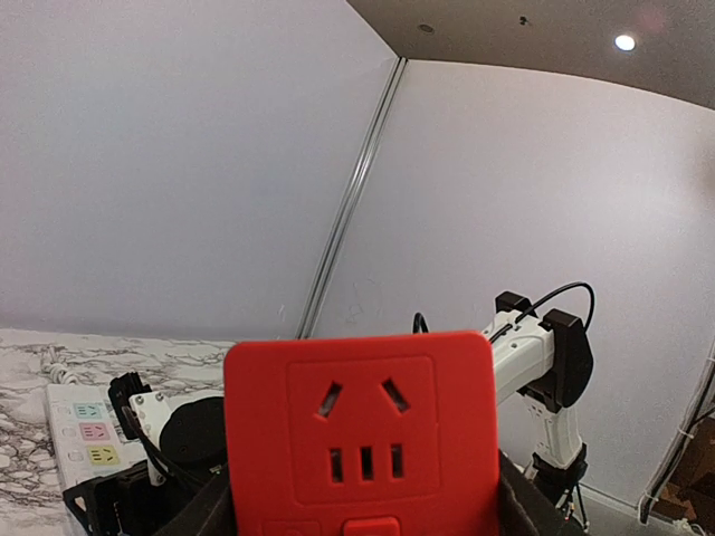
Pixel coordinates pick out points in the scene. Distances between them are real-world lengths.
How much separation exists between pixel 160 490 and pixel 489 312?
2.506ft

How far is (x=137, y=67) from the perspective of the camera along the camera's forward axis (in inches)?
21.11

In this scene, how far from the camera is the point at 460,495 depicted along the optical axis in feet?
0.236

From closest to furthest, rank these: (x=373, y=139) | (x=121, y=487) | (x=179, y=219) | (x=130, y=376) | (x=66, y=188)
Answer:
(x=121, y=487), (x=130, y=376), (x=66, y=188), (x=179, y=219), (x=373, y=139)

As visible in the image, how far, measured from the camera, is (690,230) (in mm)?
606

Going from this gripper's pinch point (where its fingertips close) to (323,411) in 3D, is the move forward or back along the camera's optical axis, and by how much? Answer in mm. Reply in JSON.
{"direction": "back", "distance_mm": 17}

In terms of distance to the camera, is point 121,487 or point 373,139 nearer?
point 121,487

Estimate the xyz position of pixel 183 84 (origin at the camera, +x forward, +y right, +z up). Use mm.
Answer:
(622, -356, 378)

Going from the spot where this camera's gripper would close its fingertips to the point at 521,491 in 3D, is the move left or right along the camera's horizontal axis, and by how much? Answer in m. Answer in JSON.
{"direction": "right", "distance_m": 0.035}

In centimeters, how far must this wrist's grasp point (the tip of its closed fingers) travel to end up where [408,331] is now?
87.1

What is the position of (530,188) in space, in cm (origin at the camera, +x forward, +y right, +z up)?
(82.7, 39.5, 20.9)

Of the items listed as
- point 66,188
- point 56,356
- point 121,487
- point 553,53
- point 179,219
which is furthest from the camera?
point 553,53

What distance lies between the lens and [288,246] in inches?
39.03

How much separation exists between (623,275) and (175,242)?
0.960 m

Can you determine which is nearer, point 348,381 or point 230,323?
point 348,381

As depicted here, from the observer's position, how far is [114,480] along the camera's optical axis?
210 mm

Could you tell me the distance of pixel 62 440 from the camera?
0.945 feet

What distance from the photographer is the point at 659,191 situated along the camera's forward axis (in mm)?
653

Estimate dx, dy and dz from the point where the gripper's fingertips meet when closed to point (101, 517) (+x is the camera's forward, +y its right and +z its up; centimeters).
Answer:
(9.5, -19.2, -12.2)

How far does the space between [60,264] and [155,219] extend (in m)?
0.214

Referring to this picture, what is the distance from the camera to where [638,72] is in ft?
4.703

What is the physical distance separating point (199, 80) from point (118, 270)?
0.412m

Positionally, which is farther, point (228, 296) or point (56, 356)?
point (228, 296)

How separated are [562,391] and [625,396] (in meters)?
0.496

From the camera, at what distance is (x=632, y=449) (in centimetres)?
61.0

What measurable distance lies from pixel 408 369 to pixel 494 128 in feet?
3.180

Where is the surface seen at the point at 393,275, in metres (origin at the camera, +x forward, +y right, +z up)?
(0.999, 0.078, 0.002)
